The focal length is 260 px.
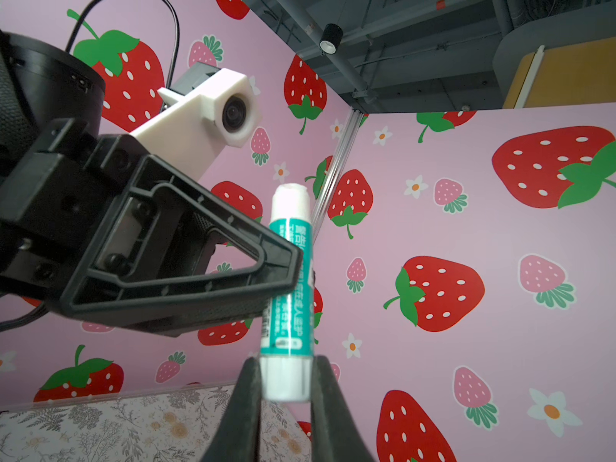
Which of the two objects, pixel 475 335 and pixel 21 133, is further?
pixel 475 335

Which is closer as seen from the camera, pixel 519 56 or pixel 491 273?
pixel 491 273

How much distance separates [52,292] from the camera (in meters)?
0.08

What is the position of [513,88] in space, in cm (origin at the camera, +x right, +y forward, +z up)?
(121.9, 167.2, 79.9)

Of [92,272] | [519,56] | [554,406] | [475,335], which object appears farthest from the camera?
[519,56]

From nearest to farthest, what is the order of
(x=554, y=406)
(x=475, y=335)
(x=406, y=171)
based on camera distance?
1. (x=554, y=406)
2. (x=475, y=335)
3. (x=406, y=171)

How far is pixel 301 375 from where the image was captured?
0.08 meters

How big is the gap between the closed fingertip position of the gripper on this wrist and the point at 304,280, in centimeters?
3.3

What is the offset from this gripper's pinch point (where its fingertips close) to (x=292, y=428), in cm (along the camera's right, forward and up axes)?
(-3.7, 63.3, -46.4)

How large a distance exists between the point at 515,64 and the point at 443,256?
69.56 inches

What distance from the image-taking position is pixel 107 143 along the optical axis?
9.3 centimetres

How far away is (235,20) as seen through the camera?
56.7 centimetres

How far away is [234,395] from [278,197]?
68 mm

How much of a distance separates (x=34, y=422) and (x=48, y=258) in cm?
62.4

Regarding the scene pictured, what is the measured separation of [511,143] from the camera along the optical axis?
0.59 meters

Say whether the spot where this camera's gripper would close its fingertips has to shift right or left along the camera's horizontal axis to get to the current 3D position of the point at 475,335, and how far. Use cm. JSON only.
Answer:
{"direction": "right", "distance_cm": 33.5}

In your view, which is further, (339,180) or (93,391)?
(339,180)

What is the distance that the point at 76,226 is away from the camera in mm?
86

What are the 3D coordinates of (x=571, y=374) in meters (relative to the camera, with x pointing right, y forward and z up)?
(0.416, 0.459, -0.214)

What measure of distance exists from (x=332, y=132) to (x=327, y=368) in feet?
2.71

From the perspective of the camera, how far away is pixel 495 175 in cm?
59.7

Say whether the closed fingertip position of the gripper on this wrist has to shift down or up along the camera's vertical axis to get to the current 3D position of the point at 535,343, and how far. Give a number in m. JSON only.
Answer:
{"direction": "down", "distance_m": 0.133}

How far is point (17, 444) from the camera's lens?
1.289 ft

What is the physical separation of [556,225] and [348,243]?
437 millimetres

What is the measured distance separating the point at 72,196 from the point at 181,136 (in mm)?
59

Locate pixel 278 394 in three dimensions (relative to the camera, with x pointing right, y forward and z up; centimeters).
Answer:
(-0.9, 8.1, -4.8)

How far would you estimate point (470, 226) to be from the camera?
0.60 meters
